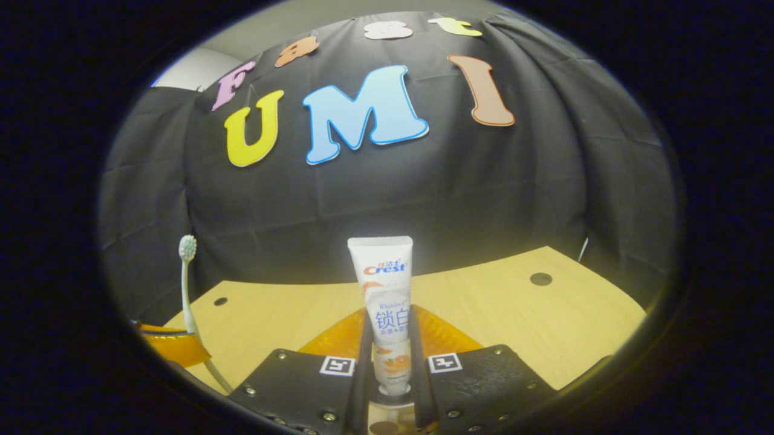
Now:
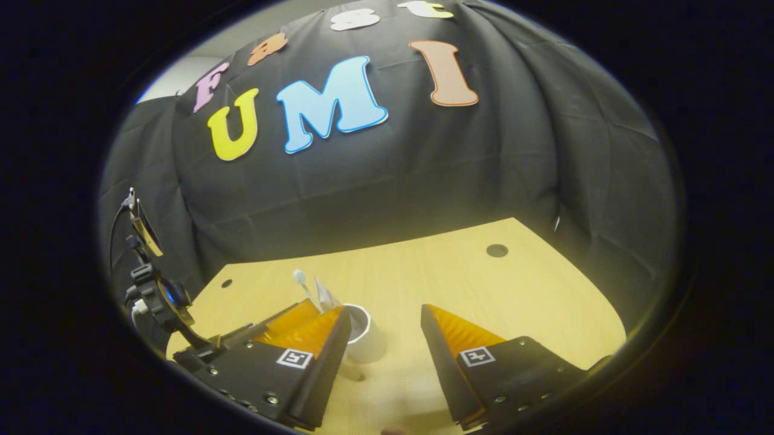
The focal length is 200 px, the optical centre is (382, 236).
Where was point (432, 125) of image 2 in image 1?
[473, 143]
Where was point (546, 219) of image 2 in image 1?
[576, 246]
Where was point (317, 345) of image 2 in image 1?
on the gripper
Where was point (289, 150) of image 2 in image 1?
[311, 160]
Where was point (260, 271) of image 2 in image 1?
[262, 294]
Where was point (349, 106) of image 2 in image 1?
[385, 116]
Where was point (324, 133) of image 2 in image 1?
[354, 144]
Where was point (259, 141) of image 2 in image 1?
[278, 148]
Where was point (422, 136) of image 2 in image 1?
[462, 155]
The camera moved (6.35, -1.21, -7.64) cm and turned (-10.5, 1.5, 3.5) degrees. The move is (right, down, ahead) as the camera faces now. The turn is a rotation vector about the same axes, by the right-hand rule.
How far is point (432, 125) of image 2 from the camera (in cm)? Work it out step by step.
In image 1: (473, 143)
Lens distortion: too large to triangulate
Depth by eye ≈ 43.5 cm
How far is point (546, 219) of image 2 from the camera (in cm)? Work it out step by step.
In image 1: (576, 246)
Lens distortion: too large to triangulate
Depth by eye ≈ 53.0 cm
